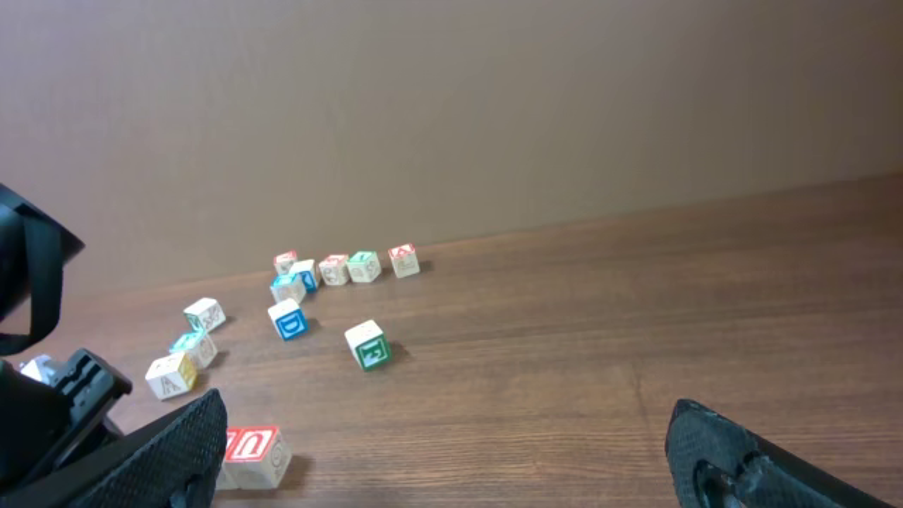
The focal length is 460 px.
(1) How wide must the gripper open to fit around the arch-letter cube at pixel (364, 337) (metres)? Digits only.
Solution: 0.031
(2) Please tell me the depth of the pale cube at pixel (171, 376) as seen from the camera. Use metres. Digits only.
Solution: 0.438
